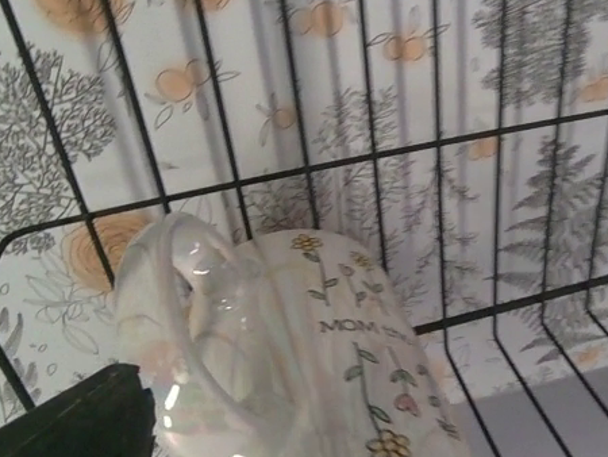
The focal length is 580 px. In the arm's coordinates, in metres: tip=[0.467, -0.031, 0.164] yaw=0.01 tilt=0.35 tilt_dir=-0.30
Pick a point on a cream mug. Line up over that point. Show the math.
Cream mug: at (311, 410)
Spot straight below the gripper: (269, 77)
Gap right in the picture ≈ -0.012 m (as if seen from straight overhead; perspective puts the point's pixel right of the landing spot)
Gap up in the picture ≈ -0.052 m
Picture right, in the arm's axes = (cos(yaw), sin(yaw)) = (cos(0.01), sin(0.01)) = (1.000, 0.010)
Picture up, in the arm's axes = (-sin(yaw), cos(yaw)) = (-0.010, 1.000)
Move = gap right × picture right + gap up × picture up = -0.012 × (1.000, 0.010) + (-0.052) × (-0.010, 1.000) = (-0.011, -0.052) m
New position = tip + move = (0.467, -0.031) + (-0.011, -0.052) = (0.456, -0.083) m
Length of the move = √((-0.011)² + (-0.052)²) = 0.053 m
Lined up to begin with (within 0.02 m)? 0.053 ≥ 0.02, so no
